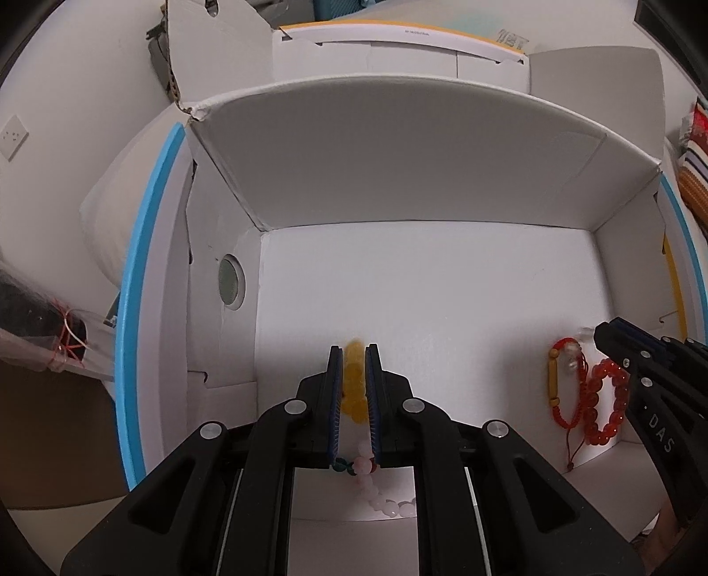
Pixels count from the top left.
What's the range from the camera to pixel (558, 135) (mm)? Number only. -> 104
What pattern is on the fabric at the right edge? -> It has colourful stripes.
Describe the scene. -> A black two-fingered gripper reaches into an open white cardboard box with blue edging. Several beaded bracelets lie inside, including red, yellow and pale pink ones. A white wall and some household items are visible around the box.
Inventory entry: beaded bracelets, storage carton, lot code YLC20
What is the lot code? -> YLC20
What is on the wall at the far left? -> A white electrical socket
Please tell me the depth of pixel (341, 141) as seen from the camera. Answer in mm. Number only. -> 124
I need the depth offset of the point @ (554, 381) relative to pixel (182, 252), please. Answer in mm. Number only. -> 55
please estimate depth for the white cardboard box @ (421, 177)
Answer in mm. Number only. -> 153
